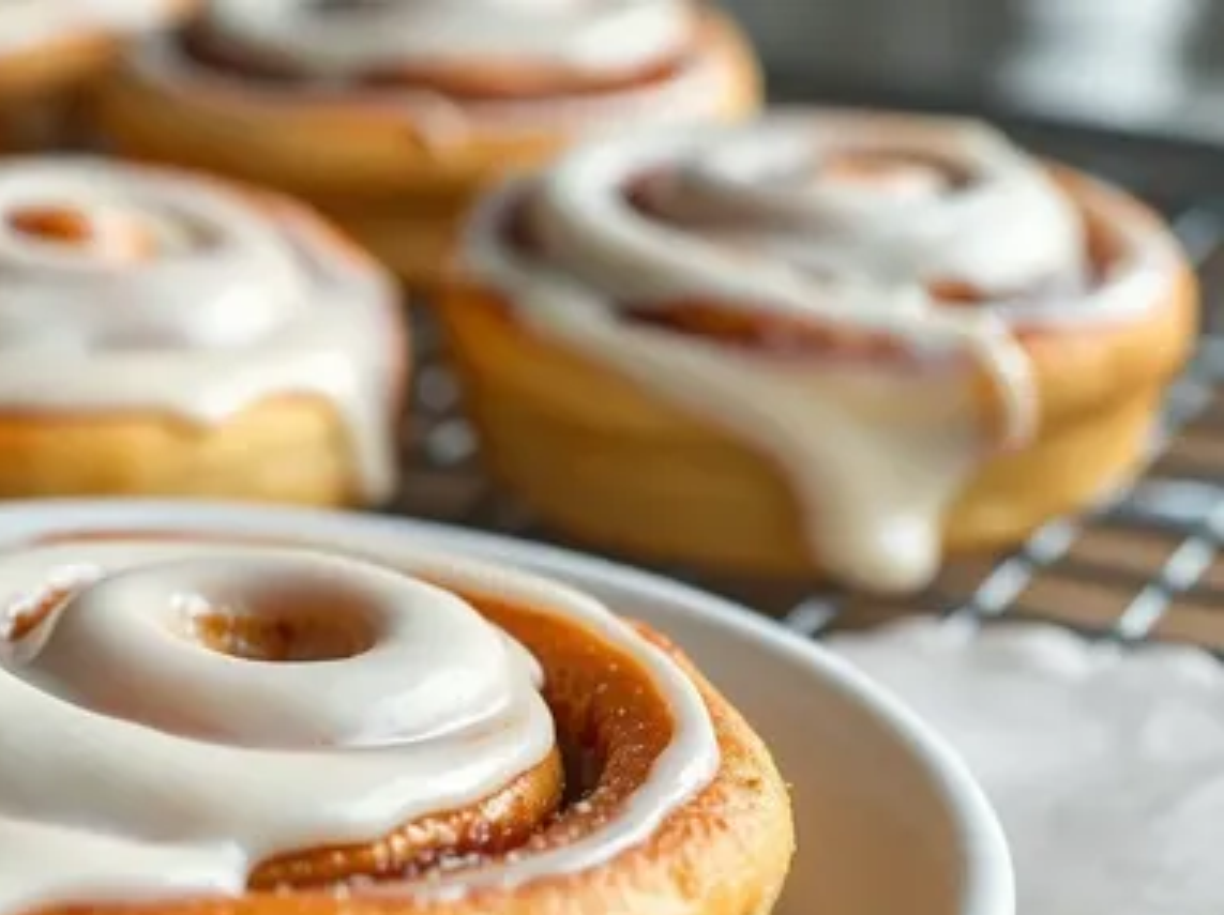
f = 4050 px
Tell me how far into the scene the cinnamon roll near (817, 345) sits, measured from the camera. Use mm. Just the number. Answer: 511
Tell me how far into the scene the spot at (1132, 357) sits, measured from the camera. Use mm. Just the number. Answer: 521
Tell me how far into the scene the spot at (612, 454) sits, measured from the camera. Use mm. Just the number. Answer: 532
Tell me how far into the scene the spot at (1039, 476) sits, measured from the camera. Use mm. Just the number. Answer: 525
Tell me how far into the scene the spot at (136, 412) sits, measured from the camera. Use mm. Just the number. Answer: 511
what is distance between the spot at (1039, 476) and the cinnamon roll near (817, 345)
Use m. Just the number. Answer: 0.038
